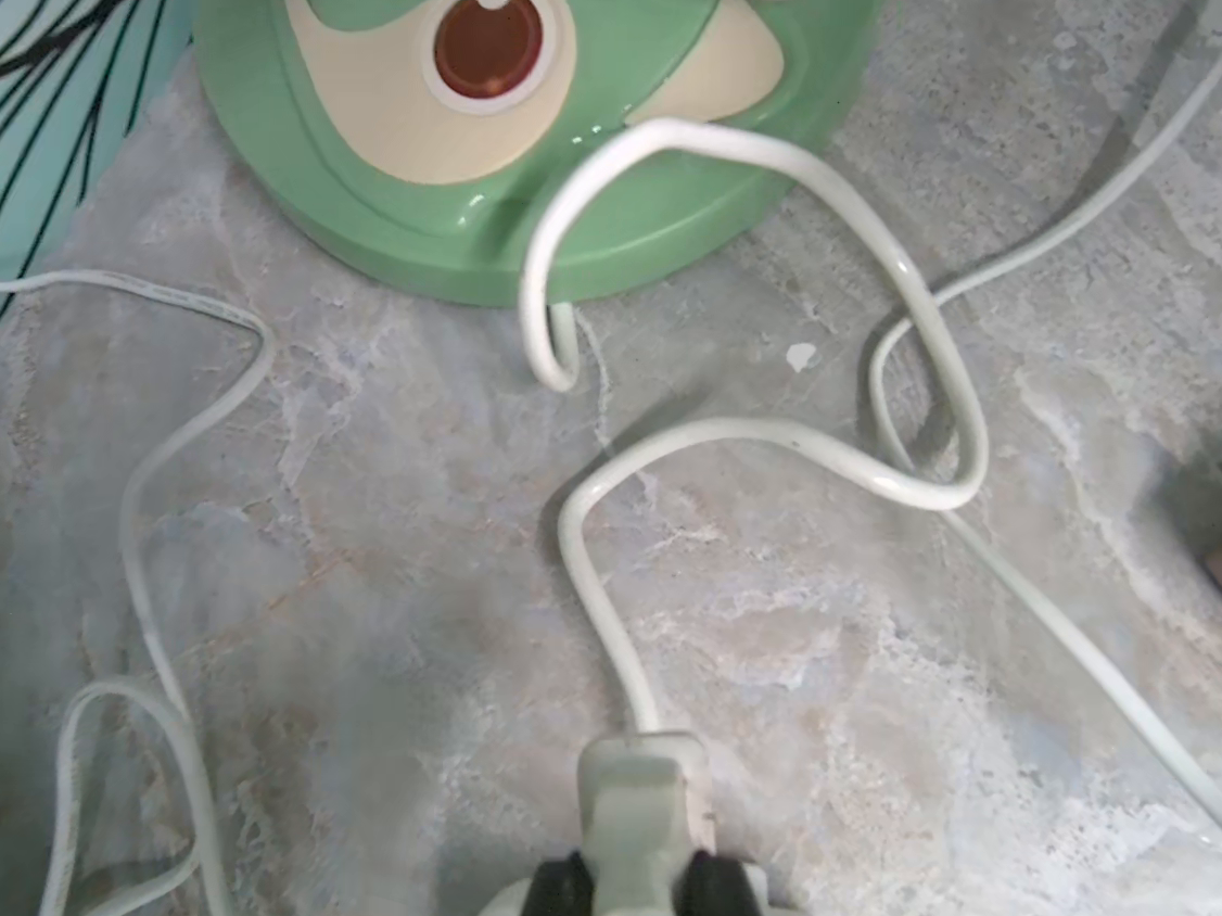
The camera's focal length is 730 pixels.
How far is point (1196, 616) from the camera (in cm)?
17.8
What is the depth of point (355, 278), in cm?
23.2
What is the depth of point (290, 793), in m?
0.196
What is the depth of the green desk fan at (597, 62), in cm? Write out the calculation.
Physical span ≈ 20.1 cm
Edges: (199, 62), (863, 62)
Span in pixels = 863 - 199 = 664 px
Depth = focal length * physical span / span in pixels = 730 * 20.1 / 664 = 22.1 cm
